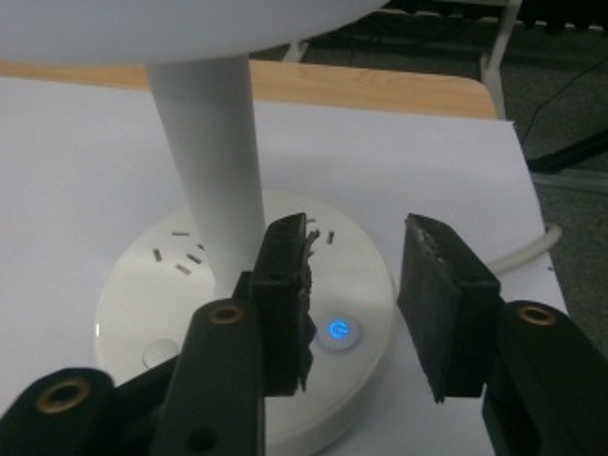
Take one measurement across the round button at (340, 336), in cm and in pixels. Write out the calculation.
Actual size ≈ 1.4 cm
Edge pixels: (340, 314), (340, 350)
Apparent size = 350 − 314 = 36 px
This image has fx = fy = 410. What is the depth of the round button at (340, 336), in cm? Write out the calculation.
Distance = focal length × actual size ÷ apparent size = 410 × 1.4 ÷ 36 = 15.9 cm
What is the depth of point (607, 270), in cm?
99.1
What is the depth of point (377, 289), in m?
0.165
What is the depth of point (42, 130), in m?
0.281
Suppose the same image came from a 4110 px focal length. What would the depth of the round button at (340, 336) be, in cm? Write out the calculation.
Distance = focal length × actual size ÷ apparent size = 4110 × 1.4 ÷ 36 = 159.8 cm
